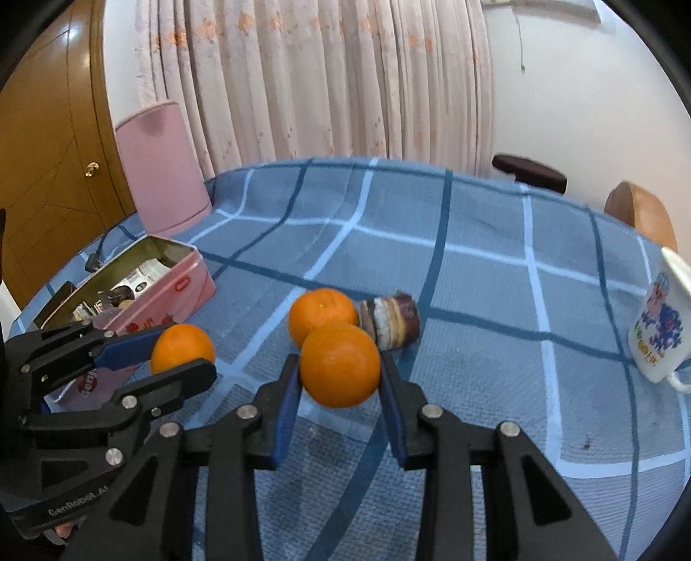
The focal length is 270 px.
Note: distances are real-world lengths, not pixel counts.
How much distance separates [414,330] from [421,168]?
0.815 ft

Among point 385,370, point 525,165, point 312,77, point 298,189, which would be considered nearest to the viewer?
point 385,370

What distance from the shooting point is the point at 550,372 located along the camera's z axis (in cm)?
13.2

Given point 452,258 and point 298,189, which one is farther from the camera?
point 298,189

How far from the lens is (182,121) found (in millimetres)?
312

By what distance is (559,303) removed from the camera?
0.180 metres

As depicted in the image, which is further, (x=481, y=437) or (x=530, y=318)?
(x=530, y=318)

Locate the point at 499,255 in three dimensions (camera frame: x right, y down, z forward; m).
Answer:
(0.172, -0.043, 0.240)

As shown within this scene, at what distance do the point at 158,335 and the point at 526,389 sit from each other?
225mm

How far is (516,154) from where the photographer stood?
5.627ft

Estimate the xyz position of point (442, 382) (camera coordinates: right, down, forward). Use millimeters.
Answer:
(65, 54, 150)

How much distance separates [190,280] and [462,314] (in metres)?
0.231

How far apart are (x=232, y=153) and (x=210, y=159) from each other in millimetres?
92

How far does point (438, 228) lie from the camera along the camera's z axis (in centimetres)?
27.9

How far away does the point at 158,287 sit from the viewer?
0.183 meters

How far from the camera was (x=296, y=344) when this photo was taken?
0.565 ft

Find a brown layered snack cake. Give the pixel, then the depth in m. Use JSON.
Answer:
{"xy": [391, 322], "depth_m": 0.156}

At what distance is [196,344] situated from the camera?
11.9 cm
